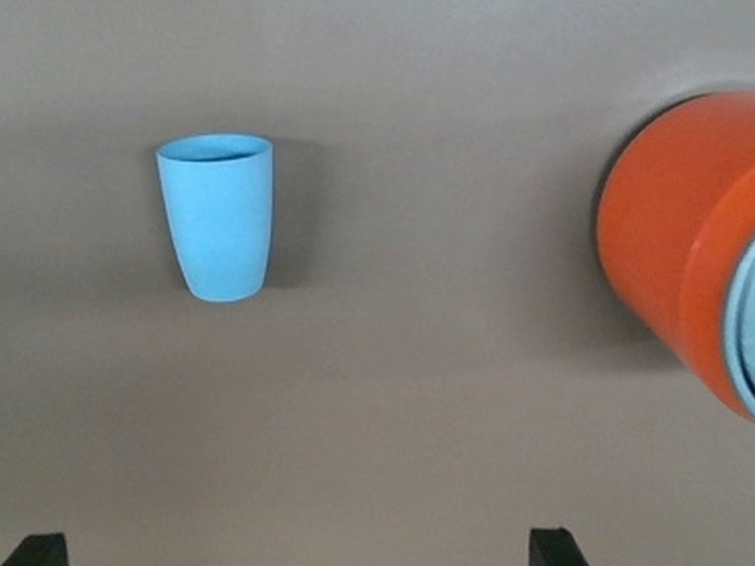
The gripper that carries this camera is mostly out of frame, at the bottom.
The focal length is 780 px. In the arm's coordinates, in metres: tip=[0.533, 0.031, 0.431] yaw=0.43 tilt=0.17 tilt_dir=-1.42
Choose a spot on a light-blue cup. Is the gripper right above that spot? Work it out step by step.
Light-blue cup: pixel (214, 174)
Where the gripper would land: (358, 177)
Offset right in the image ≈ -0.092 m
Offset up in the image ≈ 0.015 m
Image right, in the arm's axes = (cos(yaw), sin(yaw)) = (cos(0.43), sin(0.43)) = (0.909, 0.417)
Image up, in the arm's axes = (-sin(yaw), cos(yaw)) = (-0.417, 0.909)
Move = offset right * image right + offset up * image up = -0.092 * (0.909, 0.417) + 0.015 * (-0.417, 0.909) = (-0.090, -0.025) m
Goal = tip + move = (0.533, 0.031) + (-0.090, -0.025) = (0.443, 0.006) m
Length of the move = sqrt((-0.090)^2 + (-0.025)^2) = 0.093 m
Lined up (within 0.02 m)? 0.093 >= 0.02, so no
